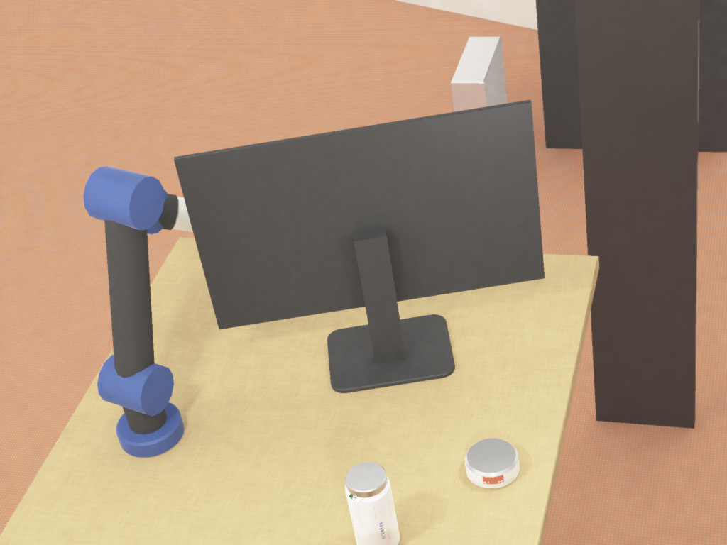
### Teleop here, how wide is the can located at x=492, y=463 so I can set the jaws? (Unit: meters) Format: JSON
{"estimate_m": 0.08}

